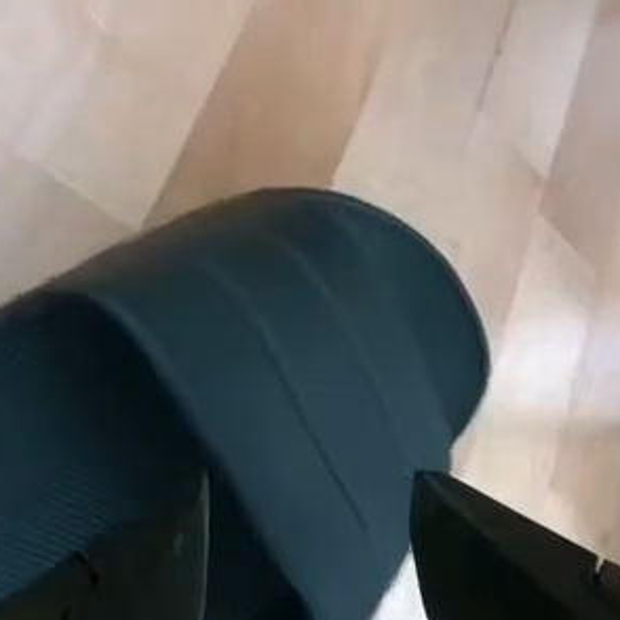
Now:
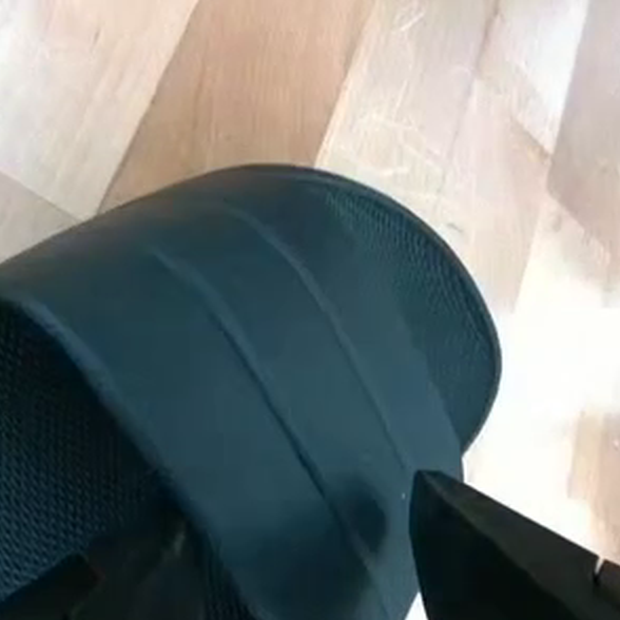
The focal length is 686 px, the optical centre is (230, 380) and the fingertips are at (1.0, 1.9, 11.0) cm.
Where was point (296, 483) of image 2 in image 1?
[311, 465]
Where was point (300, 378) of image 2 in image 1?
[317, 367]
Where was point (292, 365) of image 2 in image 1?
[312, 364]
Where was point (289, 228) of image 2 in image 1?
[312, 241]
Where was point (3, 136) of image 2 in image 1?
[69, 155]
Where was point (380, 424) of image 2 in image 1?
[383, 412]
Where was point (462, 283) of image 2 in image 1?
[459, 295]
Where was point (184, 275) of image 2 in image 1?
[227, 278]
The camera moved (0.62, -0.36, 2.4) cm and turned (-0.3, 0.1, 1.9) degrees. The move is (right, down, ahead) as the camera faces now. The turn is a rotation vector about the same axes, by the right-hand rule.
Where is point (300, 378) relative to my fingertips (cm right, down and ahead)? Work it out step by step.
In image 1: (317, 367)
Lens distortion: small, but the point shifts too little to triangulate reliably
Depth: about 11.7 cm
Right of the camera = (x - centre x) * depth / focal length = (300 - 230) * 11.7 / 686 = 1.2 cm
Down from the camera = (y - centre y) * depth / focal length = (378 - 380) * 11.7 / 686 = 0.0 cm
Offset = (right, down, depth) - fingertips = (1.2, 0.0, 11.7) - (1.0, 1.9, 11.0) = (0.2, -1.9, 0.7) cm
Between the fingers? maybe
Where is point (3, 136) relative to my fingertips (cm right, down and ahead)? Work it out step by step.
In image 1: (69, 155)
Lens distortion: small
Corrected for the turn = (69, 155) rotated by (0.3, -0.1, -1.9) degrees = (60, 156)
Shift in x = 60 - 3 = 57 px
Pixels from centre = 60 - 230 = -170 px
Depth = (focal length * move right - pixels from centre * move ahead) / shift = (686 * 0.62 - (-170) * 2.4) / 57 = (425.32 - (-408)) / 57 = 833.32 / 57 = 14.6 cm
Right of the camera = (x - centre x) * depth / focal length = (3 - 230) * 14.6 / 686 = -4.8 cm
Down from the camera = (y - centre y) * depth / focal length = (136 - 380) * 14.6 / 686 = -5.2 cm
Offset = (right, down, depth) - fingertips = (-4.8, -5.2, 14.6) - (1.0, 1.9, 11.0) = (-5.8, -7.1, 3.6) cm
Between the fingers? no
